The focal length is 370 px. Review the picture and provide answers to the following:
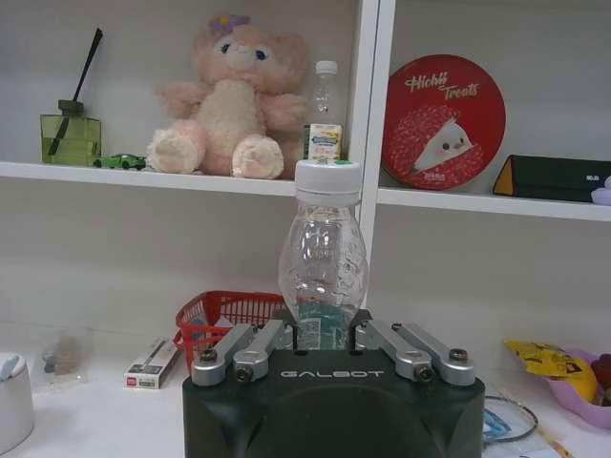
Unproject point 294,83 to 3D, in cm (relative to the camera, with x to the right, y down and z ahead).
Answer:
(-0.9, -25.3, 63.5)

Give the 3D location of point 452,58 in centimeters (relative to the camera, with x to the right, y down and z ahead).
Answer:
(24.2, -27.6, 58.9)

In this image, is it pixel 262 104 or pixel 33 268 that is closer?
pixel 262 104

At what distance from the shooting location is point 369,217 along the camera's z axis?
471mm

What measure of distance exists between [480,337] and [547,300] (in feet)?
0.471

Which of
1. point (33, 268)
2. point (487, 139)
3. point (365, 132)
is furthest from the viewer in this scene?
point (33, 268)

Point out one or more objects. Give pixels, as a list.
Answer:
- clear bottle (323, 253)

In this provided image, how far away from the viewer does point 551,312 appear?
71.5cm

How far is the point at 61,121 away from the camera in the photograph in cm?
68.8

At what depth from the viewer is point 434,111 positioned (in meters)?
0.605

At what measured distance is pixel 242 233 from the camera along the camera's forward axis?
2.410ft

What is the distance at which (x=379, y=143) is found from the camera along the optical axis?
46.0cm

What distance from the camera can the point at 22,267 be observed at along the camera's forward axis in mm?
779

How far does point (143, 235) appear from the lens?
0.749m

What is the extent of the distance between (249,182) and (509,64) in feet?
1.718

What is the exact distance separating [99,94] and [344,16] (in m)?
0.482

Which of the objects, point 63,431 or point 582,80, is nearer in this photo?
point 63,431

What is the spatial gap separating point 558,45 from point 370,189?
482mm
